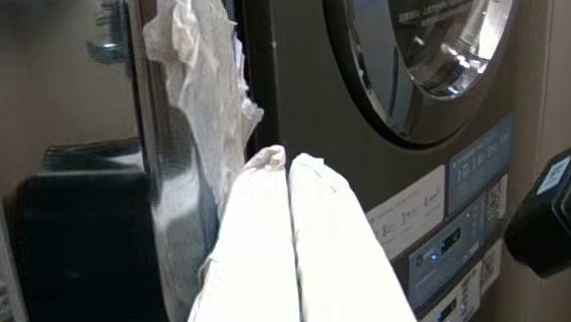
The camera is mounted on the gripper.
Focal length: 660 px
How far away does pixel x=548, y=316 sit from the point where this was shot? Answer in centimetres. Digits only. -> 157.7
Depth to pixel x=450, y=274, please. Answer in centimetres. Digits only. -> 107.8
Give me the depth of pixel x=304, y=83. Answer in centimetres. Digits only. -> 73.8
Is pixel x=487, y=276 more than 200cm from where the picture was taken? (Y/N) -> N.
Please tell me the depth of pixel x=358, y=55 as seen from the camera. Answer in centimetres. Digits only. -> 78.3
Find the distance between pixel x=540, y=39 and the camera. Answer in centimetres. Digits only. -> 122.9
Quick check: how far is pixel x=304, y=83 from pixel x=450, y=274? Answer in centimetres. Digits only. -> 49.3
